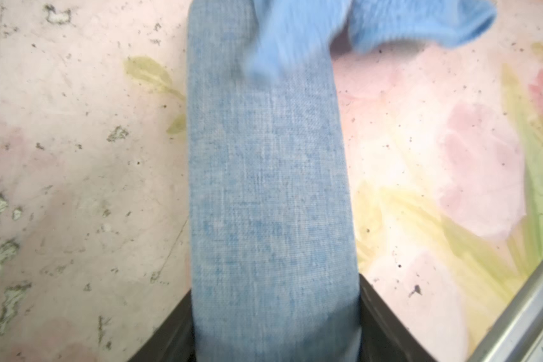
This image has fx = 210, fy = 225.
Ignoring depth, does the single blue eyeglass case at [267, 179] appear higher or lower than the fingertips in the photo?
higher
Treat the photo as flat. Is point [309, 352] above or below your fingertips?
below
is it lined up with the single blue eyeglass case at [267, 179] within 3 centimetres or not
no
